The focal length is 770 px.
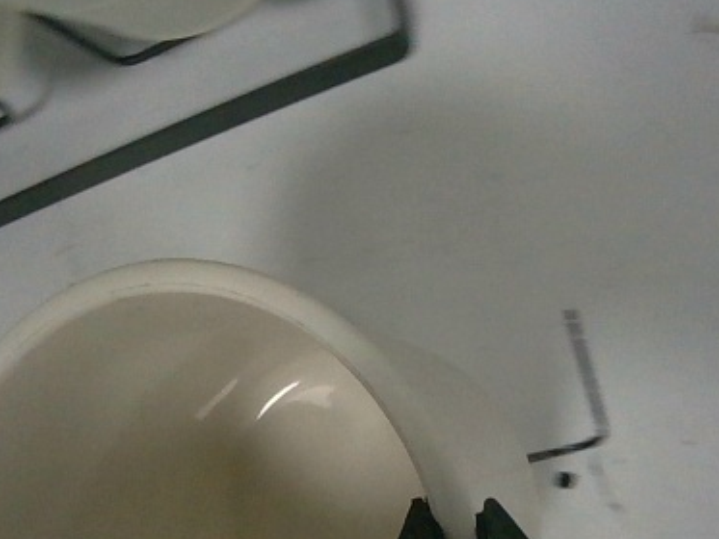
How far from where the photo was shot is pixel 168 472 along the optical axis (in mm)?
163

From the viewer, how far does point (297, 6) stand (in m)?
0.249

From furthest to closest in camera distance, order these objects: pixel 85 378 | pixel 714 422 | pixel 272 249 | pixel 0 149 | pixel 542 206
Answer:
pixel 0 149 > pixel 272 249 > pixel 542 206 > pixel 714 422 > pixel 85 378

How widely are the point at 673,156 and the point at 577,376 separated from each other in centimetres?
6.3

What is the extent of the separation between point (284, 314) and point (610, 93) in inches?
5.88

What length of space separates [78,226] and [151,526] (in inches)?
5.49

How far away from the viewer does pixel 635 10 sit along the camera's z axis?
0.217 metres

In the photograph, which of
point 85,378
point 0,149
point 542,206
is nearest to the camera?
point 85,378

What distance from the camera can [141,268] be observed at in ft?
0.362

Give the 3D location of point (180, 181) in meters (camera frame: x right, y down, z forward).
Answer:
(-0.059, -0.028, 0.256)

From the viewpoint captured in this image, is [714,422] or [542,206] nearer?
[714,422]

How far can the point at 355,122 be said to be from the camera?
0.783 feet

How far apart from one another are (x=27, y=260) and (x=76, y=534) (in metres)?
0.154

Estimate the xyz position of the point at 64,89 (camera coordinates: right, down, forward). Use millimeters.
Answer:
(-103, -62, 274)

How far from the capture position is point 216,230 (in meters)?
0.248

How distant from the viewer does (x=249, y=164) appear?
248 millimetres

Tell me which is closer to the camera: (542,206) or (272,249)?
(542,206)

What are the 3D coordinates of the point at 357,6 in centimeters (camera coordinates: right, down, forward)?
(-0.1, -8.0, 24.2)

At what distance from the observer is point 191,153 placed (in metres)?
0.257

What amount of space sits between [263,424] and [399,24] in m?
0.125

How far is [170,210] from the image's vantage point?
255 mm

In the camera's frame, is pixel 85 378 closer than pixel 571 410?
Yes

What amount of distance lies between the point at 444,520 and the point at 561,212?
140 mm
